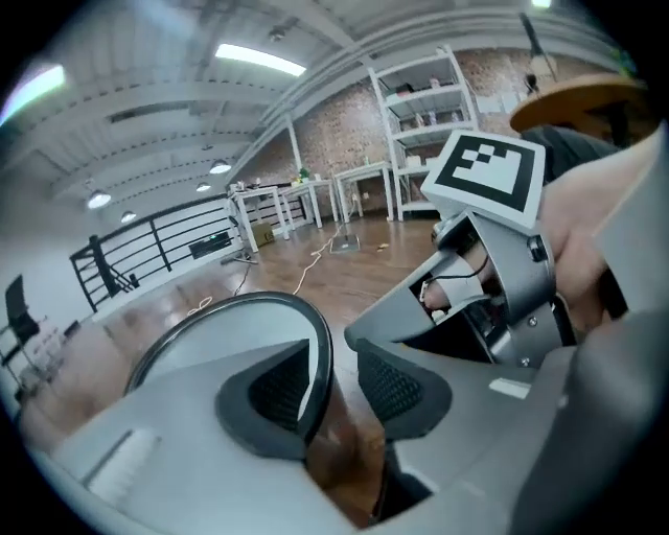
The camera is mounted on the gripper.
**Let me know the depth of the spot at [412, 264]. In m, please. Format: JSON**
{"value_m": 0.79}

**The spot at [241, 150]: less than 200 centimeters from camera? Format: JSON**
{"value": false}

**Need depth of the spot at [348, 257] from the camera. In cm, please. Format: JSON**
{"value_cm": 106}

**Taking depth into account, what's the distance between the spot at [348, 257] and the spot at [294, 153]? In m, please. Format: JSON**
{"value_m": 3.20}

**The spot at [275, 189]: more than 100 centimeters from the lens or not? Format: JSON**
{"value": true}

